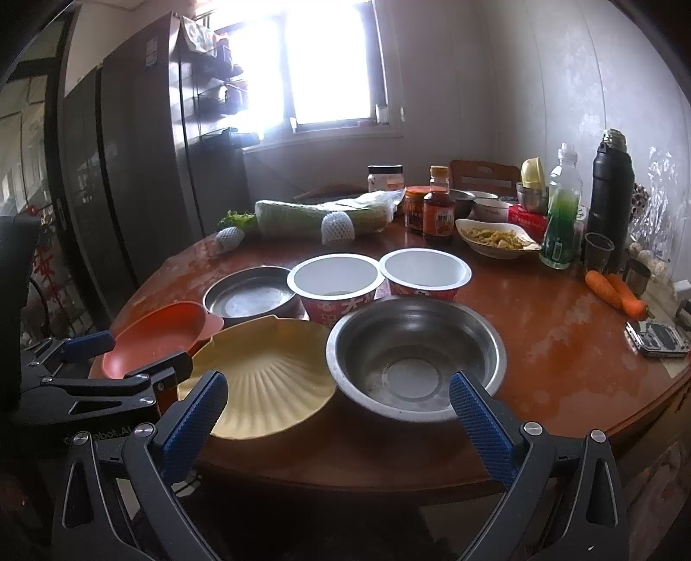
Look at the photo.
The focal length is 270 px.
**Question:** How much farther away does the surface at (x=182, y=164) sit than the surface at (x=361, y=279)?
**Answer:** about 18.7 inches

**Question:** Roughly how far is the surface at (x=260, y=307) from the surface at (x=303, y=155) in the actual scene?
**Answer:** about 51.3 inches

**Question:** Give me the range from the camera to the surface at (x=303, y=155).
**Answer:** about 53.5 inches

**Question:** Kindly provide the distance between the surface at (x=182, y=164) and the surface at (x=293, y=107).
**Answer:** about 32.9 inches

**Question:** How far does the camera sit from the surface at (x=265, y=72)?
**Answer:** about 45.5 inches

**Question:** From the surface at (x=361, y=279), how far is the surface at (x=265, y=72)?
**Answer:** about 65.0 inches

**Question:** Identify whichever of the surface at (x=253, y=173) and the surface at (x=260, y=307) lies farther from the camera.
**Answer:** the surface at (x=253, y=173)

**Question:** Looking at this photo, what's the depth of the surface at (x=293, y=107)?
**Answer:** about 50.2 inches

